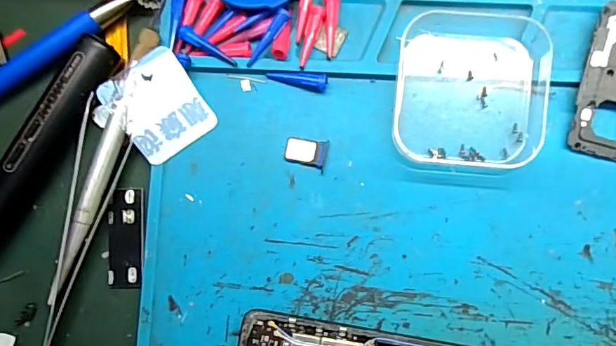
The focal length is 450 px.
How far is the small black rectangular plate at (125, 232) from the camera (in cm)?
20.0
